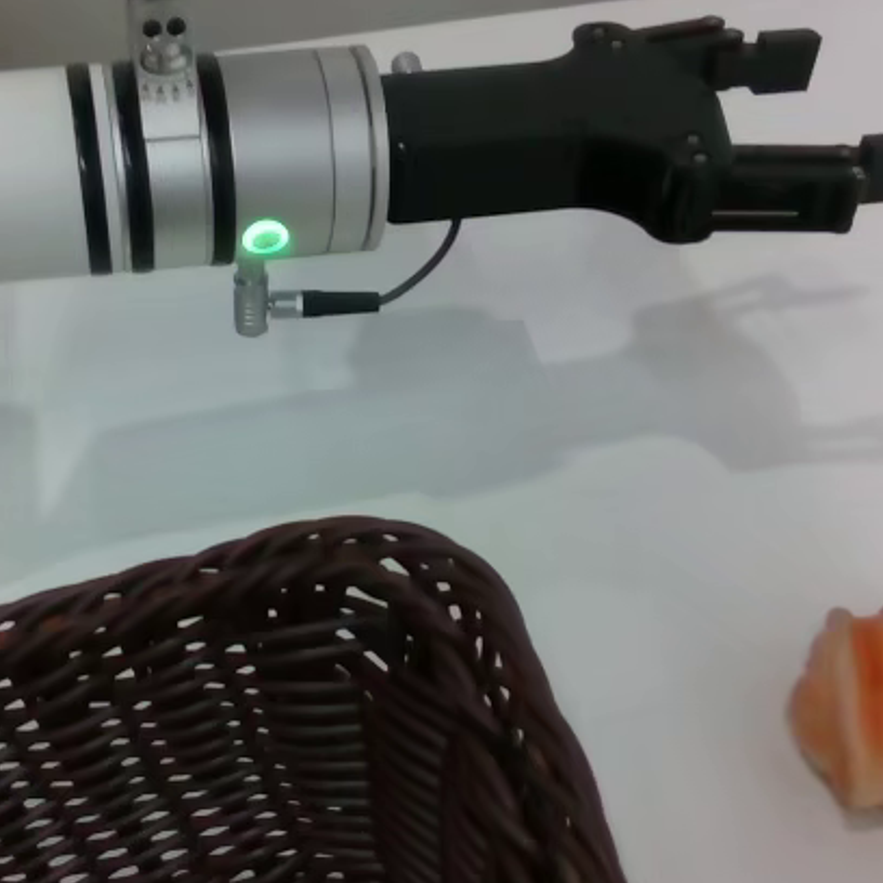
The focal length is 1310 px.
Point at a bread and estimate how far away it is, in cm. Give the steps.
Location: (875, 700)
Opposite edges: (863, 617), (863, 816)
Size in pixels = 816 - 617 = 199 px
Physical size ≈ 5.7 cm
Distance from the camera = focal length * physical size / size in pixels = 1310 * 5.7 / 199 = 37.5 cm
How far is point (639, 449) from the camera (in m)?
0.493
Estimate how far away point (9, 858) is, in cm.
35.0
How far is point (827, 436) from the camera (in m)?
0.489
